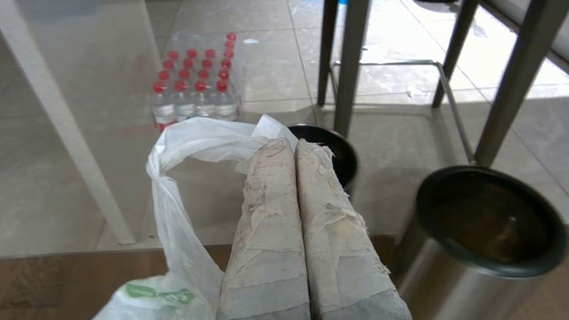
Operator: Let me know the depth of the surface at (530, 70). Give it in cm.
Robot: 74.1 centimeters, roughly.
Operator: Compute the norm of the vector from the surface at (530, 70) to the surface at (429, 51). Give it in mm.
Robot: 917 millimeters or so.
